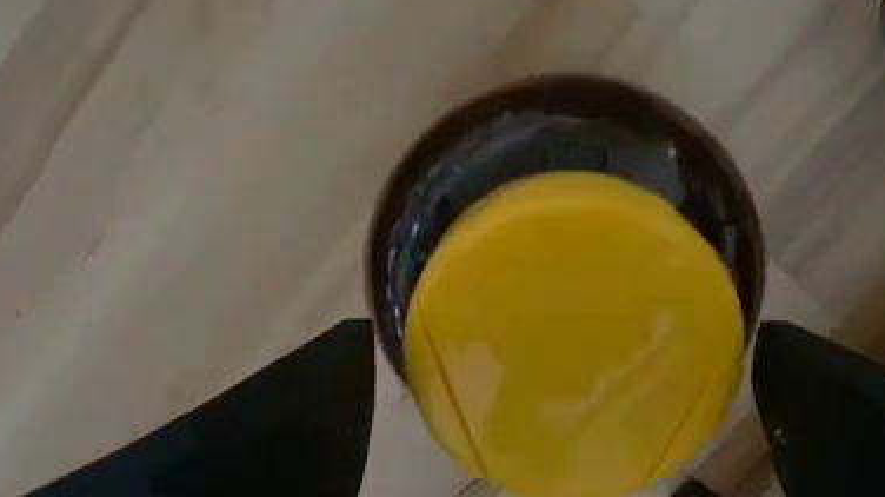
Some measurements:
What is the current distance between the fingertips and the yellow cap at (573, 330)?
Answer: 0.5 inches, roughly.
